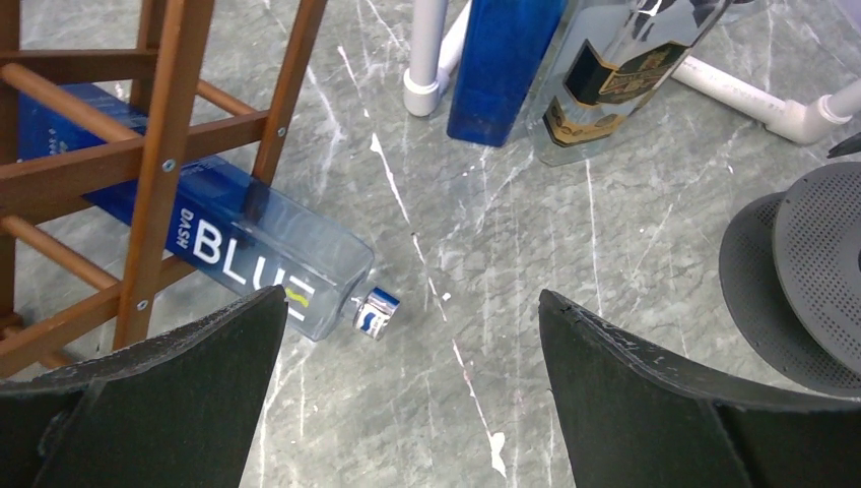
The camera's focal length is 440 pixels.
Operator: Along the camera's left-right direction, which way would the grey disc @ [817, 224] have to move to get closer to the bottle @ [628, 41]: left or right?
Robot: left
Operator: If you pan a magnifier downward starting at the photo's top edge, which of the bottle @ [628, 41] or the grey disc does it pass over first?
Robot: the bottle
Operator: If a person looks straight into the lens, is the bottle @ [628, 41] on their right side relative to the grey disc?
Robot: yes
